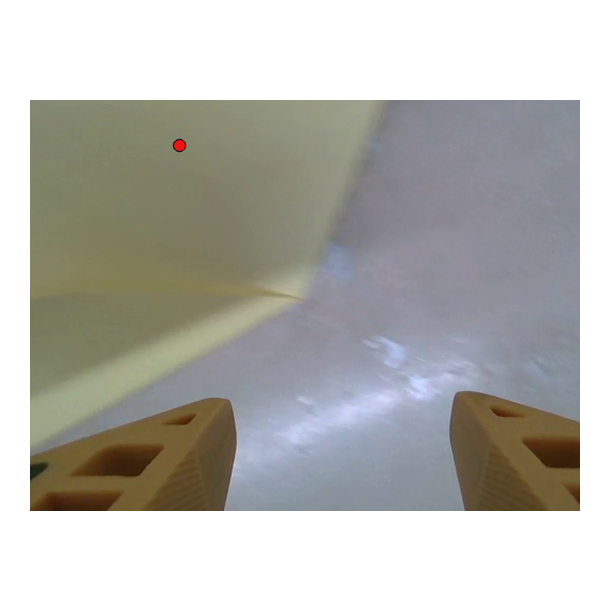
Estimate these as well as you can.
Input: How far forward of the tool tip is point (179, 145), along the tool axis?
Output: 66 mm
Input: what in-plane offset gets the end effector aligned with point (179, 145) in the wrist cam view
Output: Left 51 mm, up 46 mm
